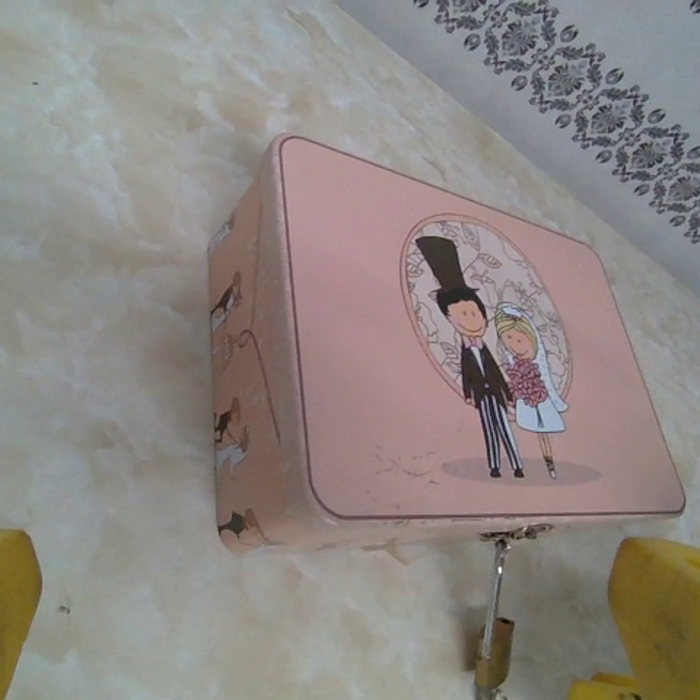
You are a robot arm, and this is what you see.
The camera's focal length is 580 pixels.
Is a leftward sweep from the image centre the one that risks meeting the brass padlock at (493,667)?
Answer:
no
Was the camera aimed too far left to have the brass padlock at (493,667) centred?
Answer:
yes
